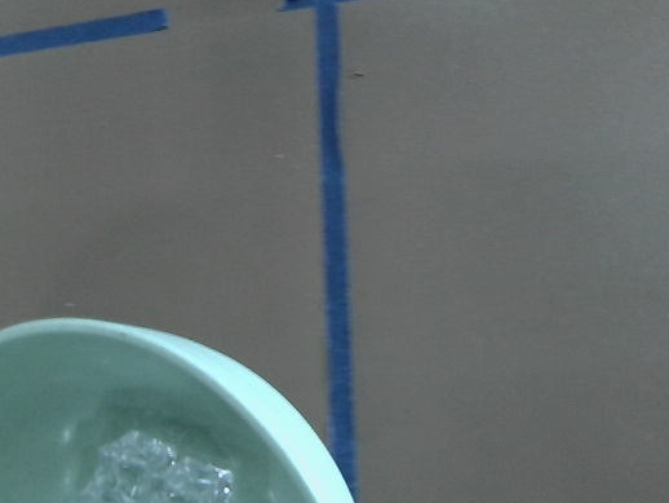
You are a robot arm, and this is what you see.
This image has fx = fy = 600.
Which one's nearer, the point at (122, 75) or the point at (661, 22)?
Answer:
The point at (661, 22).
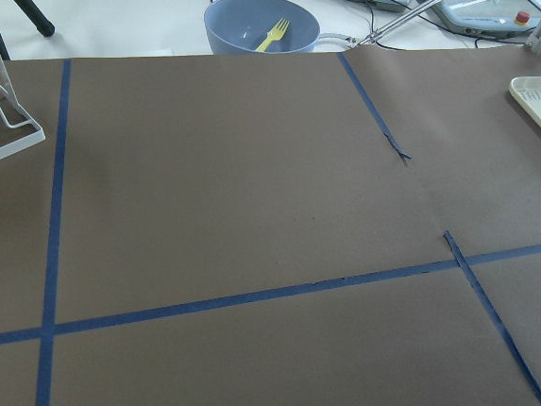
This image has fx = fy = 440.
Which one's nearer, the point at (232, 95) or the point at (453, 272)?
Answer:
The point at (453, 272).
